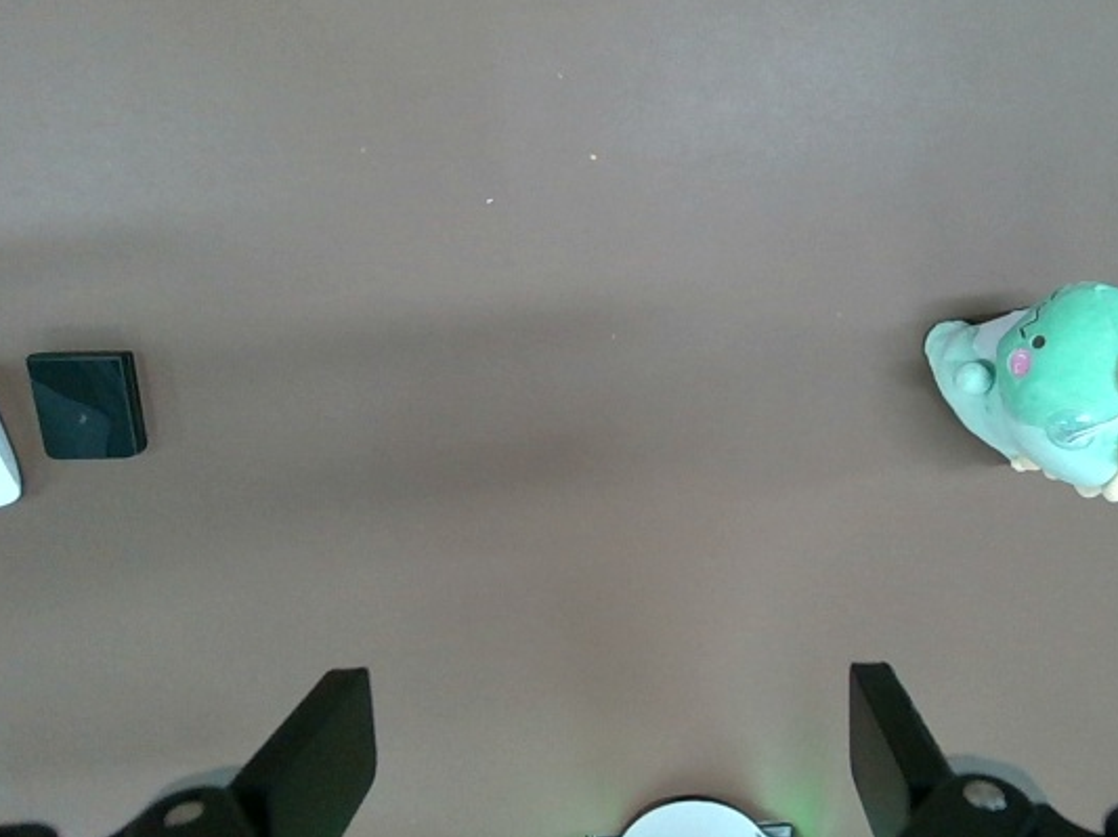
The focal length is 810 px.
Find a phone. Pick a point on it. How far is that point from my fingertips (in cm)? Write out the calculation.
Where the fingertips would meet: pixel (612, 680), depth: about 16.4 cm
Phone: pixel (87, 403), depth: about 61.9 cm
Ahead = object depth - fingertip depth = 61.9 - 16.4 = 45.5 cm
Right of the fingertips: about -43.5 cm
Down from the fingertips: about -4.5 cm
Distance = sqrt(ahead^2 + right^2 + down^2) = sqrt(45.5^2 + (-43.5)^2 + (-4.5)^2) = 63.1 cm
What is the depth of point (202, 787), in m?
0.110
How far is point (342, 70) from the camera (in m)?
0.577
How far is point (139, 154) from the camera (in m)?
0.590
